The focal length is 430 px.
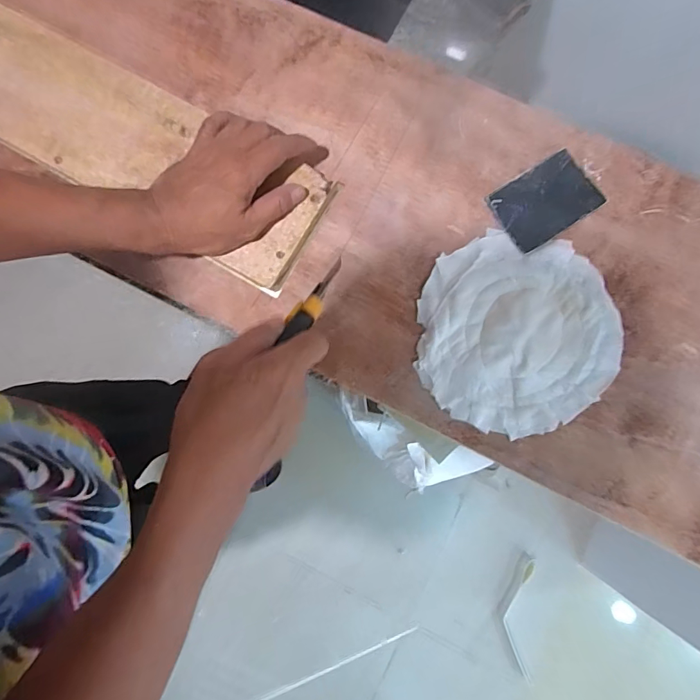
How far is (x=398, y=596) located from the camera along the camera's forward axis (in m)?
1.216

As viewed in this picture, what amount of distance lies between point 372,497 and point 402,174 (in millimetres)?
1031

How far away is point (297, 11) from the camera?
0.439 metres

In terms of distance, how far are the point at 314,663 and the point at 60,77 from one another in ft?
4.515

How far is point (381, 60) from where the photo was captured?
432mm

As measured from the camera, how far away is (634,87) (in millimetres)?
657

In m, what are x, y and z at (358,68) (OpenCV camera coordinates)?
(0.009, -0.286, 0.431)

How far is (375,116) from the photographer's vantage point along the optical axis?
42.5cm

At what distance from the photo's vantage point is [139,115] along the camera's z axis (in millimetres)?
407

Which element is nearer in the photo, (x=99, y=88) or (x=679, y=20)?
(x=99, y=88)

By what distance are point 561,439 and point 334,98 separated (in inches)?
15.41

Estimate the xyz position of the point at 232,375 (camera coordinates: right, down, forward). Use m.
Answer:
(-0.076, 0.016, 0.279)

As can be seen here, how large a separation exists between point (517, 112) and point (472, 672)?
1327 mm

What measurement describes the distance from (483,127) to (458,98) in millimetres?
39

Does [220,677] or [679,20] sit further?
[220,677]

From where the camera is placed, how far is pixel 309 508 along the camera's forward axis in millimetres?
1267

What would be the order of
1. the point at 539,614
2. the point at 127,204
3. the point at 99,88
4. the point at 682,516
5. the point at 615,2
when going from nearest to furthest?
the point at 127,204 < the point at 682,516 < the point at 99,88 < the point at 615,2 < the point at 539,614

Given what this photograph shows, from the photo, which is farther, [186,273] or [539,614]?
[539,614]

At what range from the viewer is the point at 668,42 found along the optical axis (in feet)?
1.974

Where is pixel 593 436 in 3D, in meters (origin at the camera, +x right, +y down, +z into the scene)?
(0.215, 0.076, 0.378)

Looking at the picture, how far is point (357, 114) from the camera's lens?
16.80 inches

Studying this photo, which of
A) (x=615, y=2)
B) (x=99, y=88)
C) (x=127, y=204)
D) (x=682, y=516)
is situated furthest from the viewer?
(x=615, y=2)

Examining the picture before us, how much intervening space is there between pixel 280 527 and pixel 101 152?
43.40 inches
